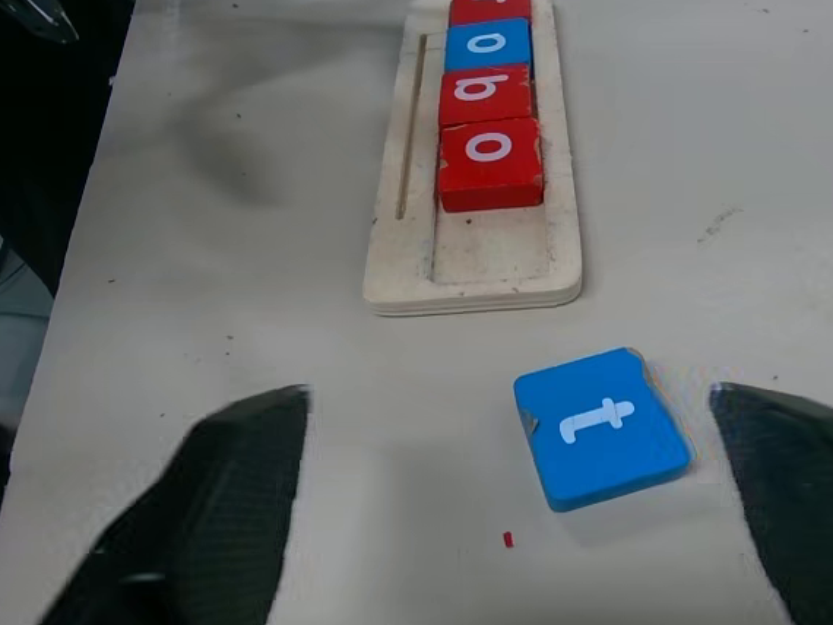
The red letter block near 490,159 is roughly 3.2 cm across.
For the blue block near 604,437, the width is 3.1 cm.
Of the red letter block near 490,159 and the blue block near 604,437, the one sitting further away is the red letter block.
